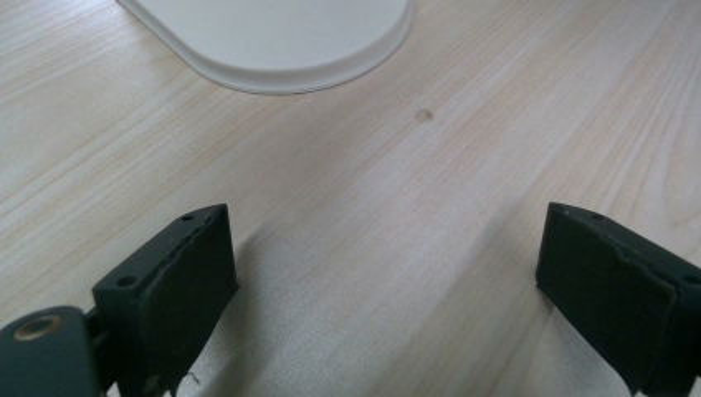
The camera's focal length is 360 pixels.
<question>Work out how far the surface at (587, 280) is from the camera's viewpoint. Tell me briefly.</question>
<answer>7.6cm or so.</answer>
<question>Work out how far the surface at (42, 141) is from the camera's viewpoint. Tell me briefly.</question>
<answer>12.8cm or so.</answer>
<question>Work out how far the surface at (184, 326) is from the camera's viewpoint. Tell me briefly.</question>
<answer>6.6cm or so.</answer>
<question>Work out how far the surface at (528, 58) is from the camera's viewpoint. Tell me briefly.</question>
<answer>14.9cm or so.</answer>
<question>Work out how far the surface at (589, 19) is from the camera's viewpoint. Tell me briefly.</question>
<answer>16.1cm or so.</answer>
